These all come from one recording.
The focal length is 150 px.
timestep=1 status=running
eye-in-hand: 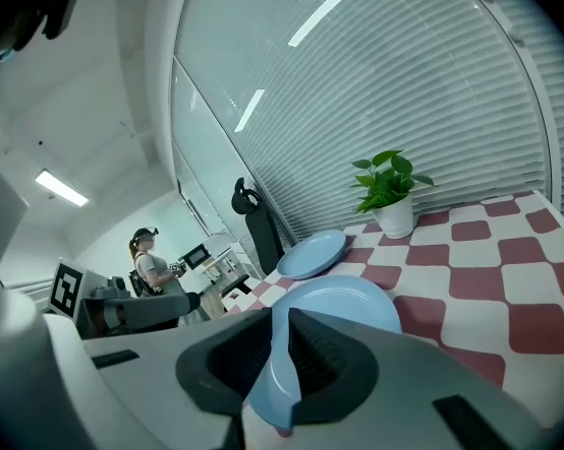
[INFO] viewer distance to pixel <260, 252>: 1.007 metres
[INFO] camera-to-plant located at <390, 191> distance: 0.305 metres
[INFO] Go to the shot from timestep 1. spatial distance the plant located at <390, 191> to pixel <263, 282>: 0.488 metres
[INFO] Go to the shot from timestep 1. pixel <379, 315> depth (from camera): 0.179 metres
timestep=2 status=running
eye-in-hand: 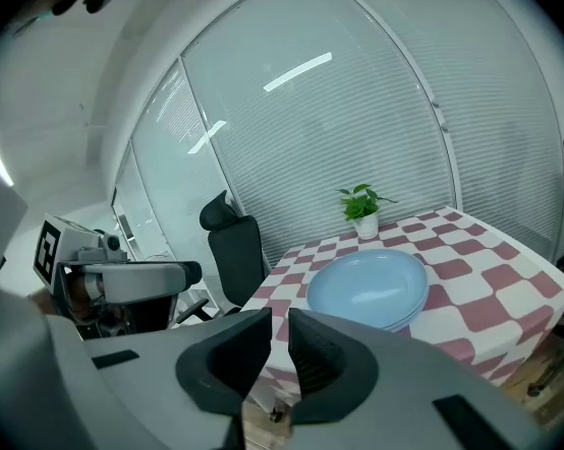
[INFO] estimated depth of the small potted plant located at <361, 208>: 0.537 metres
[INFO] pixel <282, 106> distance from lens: 0.650 metres
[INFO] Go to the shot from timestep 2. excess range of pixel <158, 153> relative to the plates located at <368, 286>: 0.751 metres
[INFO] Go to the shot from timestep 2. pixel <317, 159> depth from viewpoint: 0.683 metres
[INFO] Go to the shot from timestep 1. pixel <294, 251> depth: 0.599 metres
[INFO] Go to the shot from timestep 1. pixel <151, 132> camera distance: 2.165 metres
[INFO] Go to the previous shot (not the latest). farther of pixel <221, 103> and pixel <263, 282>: pixel <221, 103>
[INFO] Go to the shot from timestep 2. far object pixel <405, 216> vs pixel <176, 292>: pixel <405, 216>
